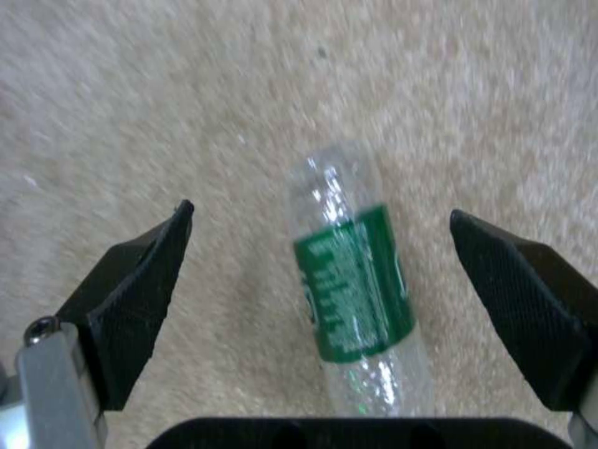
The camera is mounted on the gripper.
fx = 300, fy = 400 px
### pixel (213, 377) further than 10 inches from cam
No.

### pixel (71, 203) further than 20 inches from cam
No.

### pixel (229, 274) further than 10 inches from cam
No.

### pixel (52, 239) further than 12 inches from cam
No.

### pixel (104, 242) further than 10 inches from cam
No.

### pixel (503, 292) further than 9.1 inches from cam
No.

